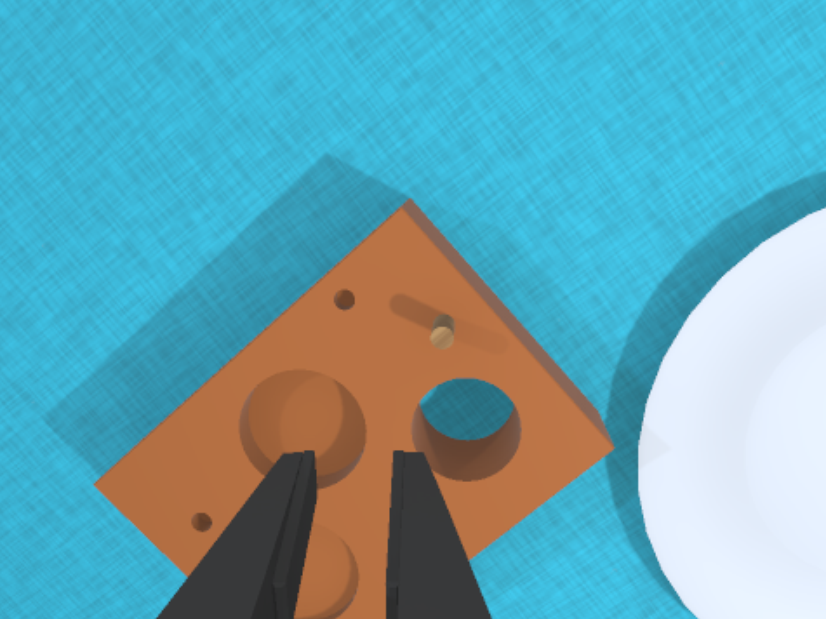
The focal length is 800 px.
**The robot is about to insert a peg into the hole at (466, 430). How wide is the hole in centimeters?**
4.1

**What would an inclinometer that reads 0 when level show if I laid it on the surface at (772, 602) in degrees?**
14

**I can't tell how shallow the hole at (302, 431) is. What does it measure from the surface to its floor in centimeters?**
1.3

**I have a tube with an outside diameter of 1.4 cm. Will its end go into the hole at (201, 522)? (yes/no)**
no

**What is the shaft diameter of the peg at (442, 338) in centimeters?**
0.8

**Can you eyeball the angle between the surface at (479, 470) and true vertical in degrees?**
1

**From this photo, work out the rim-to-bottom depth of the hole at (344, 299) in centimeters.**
0.7

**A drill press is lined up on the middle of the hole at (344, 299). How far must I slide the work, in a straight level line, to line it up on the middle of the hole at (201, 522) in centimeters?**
10.5

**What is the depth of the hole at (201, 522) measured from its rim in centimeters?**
0.9

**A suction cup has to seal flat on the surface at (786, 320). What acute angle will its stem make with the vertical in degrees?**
20

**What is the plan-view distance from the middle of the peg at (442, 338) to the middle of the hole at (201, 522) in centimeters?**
12.3

